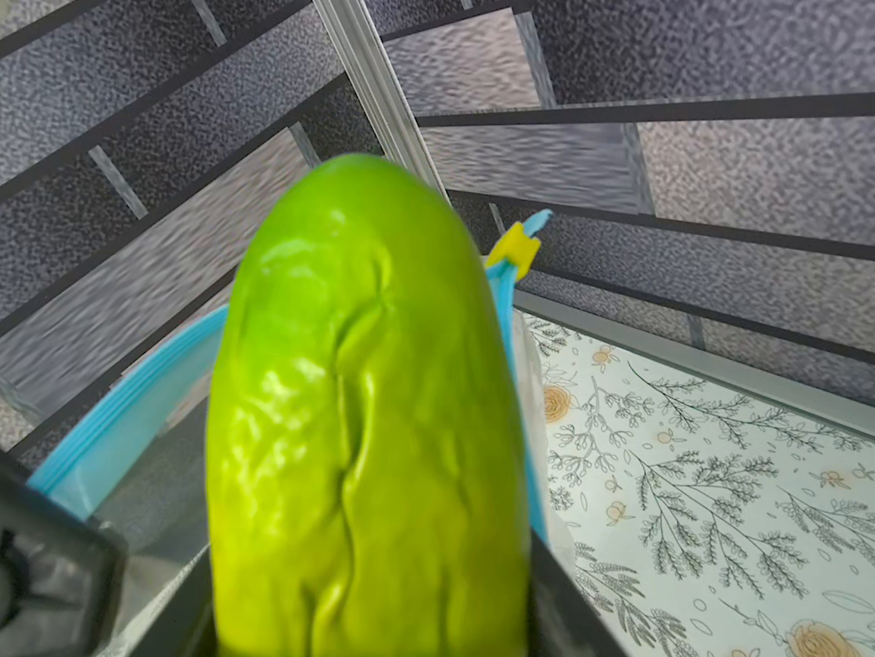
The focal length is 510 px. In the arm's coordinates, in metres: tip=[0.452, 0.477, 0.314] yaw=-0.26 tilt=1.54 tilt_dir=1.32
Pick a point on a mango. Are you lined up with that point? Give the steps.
Mango: pixel (366, 430)
Spot straight below the gripper: (370, 549)
Gap right in the picture ≈ 0.016 m
Gap up in the picture ≈ -0.010 m (as if seen from straight overhead; perspective puts the point's pixel above the landing spot)
Picture right, in the arm's axes = (cos(yaw), sin(yaw)) = (cos(-0.26), sin(-0.26)) = (0.966, -0.257)
Picture up, in the arm's axes = (-sin(yaw), cos(yaw)) = (0.257, 0.966)
Move = gap right × picture right + gap up × picture up = 0.016 × (0.966, -0.257) + (-0.010) × (0.257, 0.966) = (0.013, -0.014) m
Target = tip + move = (0.452, 0.477) + (0.013, -0.014) = (0.465, 0.463) m
Length of the move = √(0.013² + (-0.014)²) = 0.019 m
Lined up (within 0.02 m)? 0.019 < 0.02, so yes
